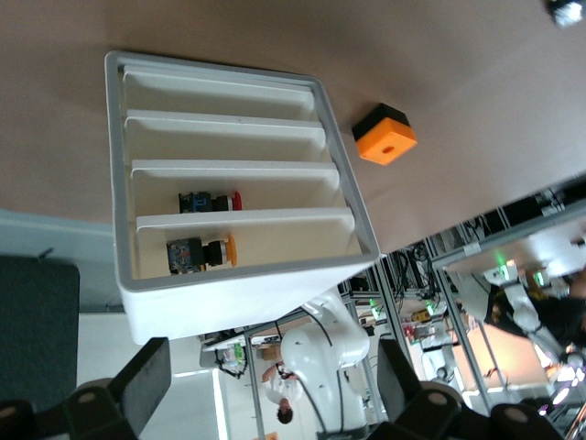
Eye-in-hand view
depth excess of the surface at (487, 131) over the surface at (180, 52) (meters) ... 0.33
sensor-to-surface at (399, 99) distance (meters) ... 0.61
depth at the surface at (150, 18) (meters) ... 0.39
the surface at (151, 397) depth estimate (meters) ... 0.13
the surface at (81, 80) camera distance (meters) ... 0.45
